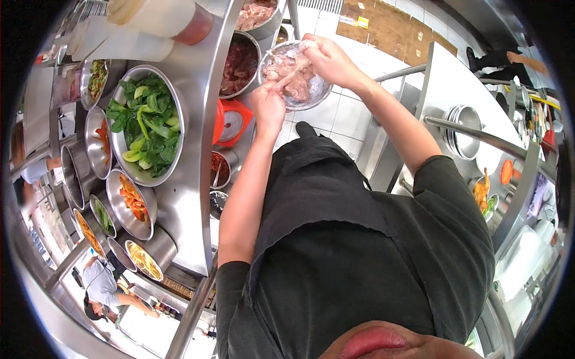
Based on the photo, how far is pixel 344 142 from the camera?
1350mm

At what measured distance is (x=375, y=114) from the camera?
30.5cm

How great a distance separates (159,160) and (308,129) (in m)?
1.25

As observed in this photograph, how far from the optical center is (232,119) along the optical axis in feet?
1.70

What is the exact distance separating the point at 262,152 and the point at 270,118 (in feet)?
0.22

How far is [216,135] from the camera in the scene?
0.42 m

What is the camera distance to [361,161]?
1243 mm

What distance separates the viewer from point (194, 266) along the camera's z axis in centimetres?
39.0

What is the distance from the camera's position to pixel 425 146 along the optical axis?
0.881 feet

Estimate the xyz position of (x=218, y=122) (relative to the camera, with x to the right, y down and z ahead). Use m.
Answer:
(-0.171, -0.155, 0.410)

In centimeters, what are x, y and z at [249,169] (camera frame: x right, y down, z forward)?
(-7.5, -3.1, 34.5)

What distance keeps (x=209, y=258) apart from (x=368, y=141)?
3.815 ft

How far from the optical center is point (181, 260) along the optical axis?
1.284ft

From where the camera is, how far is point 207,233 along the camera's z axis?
366 mm

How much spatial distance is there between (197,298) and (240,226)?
0.785 feet

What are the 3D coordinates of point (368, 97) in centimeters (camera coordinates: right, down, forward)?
(14.0, -15.6, 27.8)

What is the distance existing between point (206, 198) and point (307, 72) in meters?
0.34
